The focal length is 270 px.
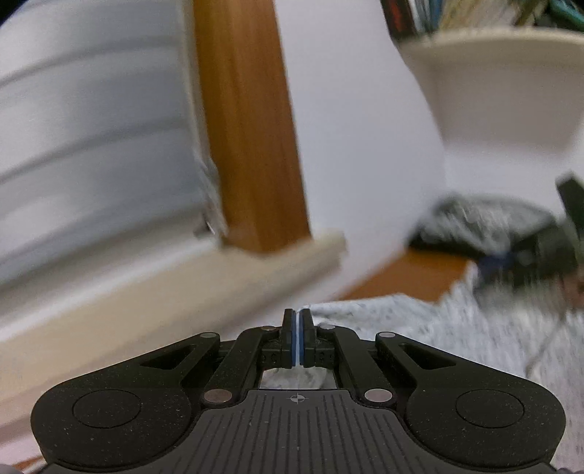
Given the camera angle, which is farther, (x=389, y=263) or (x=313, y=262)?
(x=389, y=263)

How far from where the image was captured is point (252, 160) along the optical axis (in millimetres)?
285

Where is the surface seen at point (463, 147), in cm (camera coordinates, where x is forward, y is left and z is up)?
(63.5, -47.2, 28.7)

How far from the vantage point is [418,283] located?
427mm

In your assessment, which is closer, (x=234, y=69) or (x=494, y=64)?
(x=234, y=69)

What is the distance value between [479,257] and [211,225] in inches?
19.06

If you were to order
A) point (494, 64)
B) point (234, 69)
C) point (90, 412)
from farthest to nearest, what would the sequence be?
point (494, 64)
point (234, 69)
point (90, 412)

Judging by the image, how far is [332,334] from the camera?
9.9cm

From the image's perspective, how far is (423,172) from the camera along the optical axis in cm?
59.1

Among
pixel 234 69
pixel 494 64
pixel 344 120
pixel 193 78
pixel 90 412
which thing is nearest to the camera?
pixel 90 412

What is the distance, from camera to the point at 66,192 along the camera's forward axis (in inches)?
8.45

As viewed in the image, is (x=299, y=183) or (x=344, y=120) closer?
(x=299, y=183)

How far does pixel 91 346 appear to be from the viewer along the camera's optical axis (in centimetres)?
18.3

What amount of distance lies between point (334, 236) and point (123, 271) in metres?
0.282

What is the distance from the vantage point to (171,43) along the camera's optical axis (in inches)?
9.88

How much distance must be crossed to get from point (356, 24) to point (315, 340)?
1.770 feet

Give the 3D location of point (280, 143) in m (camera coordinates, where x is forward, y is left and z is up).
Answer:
(0.297, 0.018, 0.121)

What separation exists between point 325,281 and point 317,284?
0.058ft

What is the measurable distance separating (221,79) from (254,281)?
0.756 feet

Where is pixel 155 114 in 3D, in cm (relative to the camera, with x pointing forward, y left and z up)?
(26.8, 16.9, 16.1)

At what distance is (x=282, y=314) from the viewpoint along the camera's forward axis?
36.1cm

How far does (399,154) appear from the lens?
0.504m

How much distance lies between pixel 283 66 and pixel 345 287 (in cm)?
34.2
